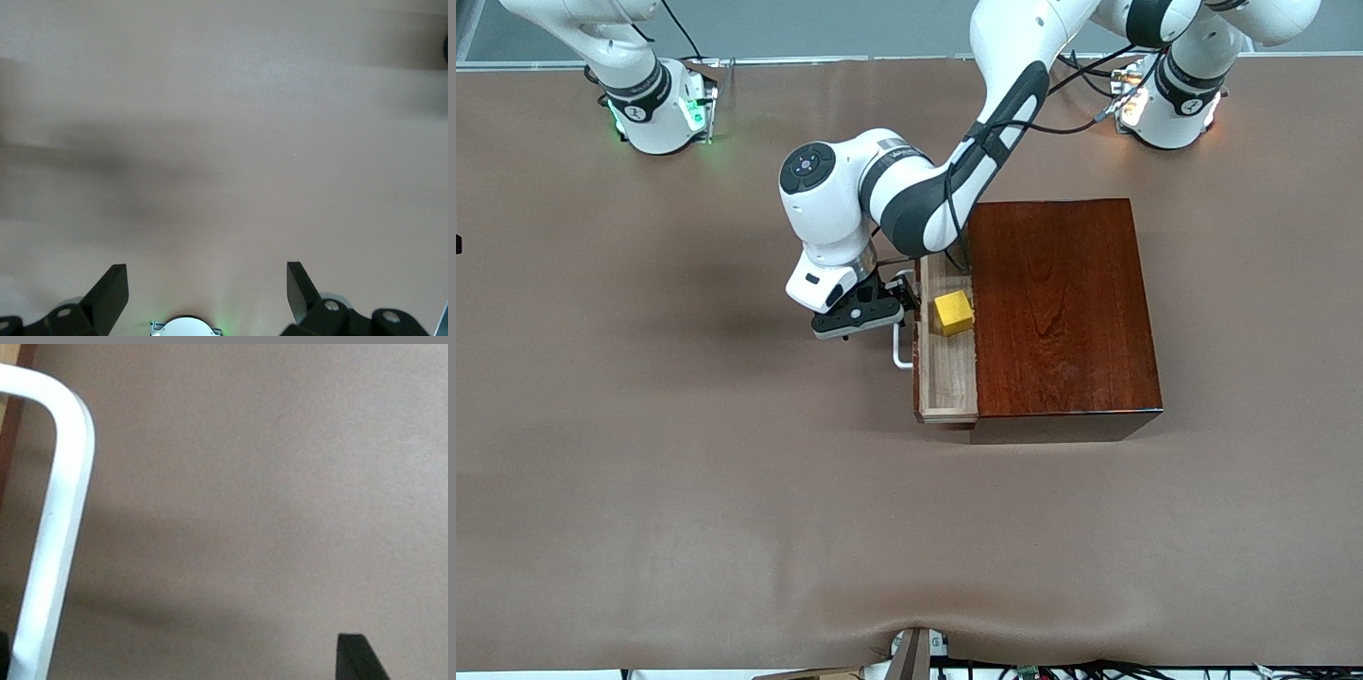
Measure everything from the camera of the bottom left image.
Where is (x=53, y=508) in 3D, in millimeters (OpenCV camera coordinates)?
(-43, -1, 138)

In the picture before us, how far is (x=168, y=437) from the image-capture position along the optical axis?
11.15 inches

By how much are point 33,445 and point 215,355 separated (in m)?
0.108

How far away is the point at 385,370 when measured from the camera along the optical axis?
273mm

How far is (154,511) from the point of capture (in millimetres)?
285

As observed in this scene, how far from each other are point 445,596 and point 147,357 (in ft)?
0.631

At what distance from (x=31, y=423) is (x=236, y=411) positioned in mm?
110

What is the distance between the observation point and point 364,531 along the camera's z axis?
0.276 metres

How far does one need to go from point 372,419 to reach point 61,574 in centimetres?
18.7

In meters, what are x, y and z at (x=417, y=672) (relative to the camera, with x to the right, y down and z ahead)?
(0.094, 0.077, 0.276)

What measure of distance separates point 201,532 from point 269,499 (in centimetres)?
3.8

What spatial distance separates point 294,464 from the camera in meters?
0.278

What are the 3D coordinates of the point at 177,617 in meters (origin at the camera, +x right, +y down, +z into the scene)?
(-0.024, 0.053, 0.286)

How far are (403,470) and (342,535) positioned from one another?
44 millimetres

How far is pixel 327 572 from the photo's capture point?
0.279m

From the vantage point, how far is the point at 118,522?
287 millimetres

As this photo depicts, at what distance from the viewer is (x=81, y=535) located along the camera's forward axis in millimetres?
289

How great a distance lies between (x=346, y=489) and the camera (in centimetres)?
27.6
